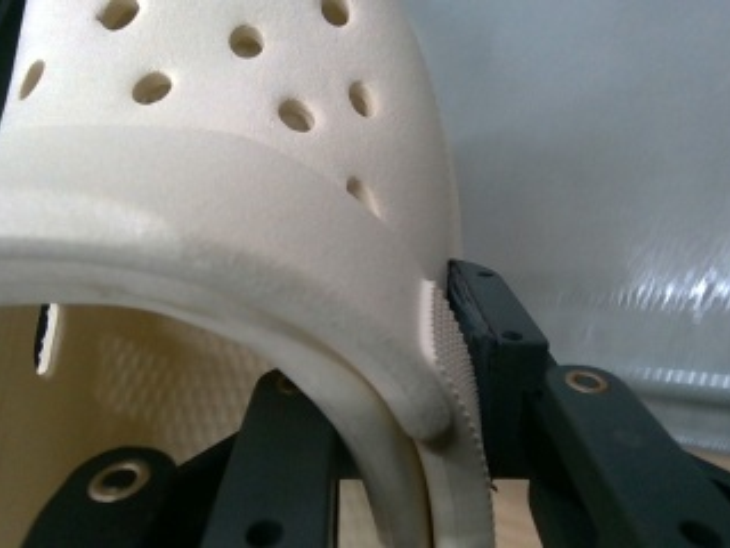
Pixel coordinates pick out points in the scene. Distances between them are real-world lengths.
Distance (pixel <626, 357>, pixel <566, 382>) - 26.8 centimetres.
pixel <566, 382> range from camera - 7.3 centimetres.
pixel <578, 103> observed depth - 38.3 centimetres.
